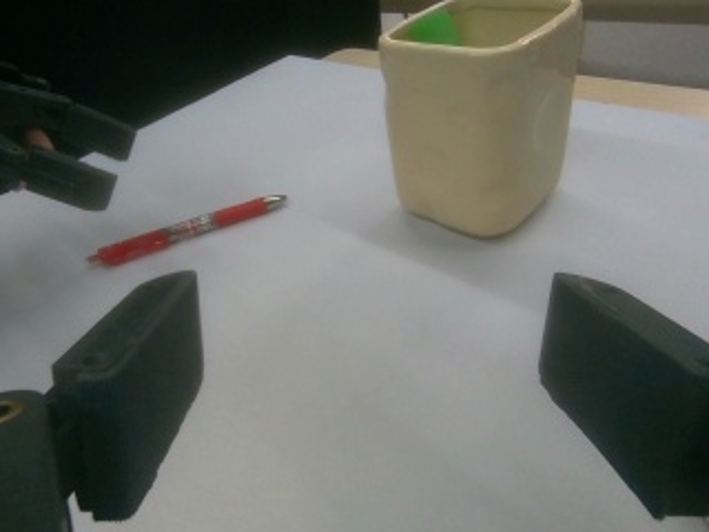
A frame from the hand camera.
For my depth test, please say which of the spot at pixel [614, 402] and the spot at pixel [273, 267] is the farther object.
The spot at pixel [273, 267] is farther.
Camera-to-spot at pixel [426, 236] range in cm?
Somewhere near 30.1 centimeters.
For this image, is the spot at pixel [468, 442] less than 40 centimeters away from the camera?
yes
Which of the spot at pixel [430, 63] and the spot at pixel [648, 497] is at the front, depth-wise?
Going with the spot at pixel [648, 497].
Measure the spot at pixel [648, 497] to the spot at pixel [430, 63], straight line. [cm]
The distance is about 20.8 centimeters.
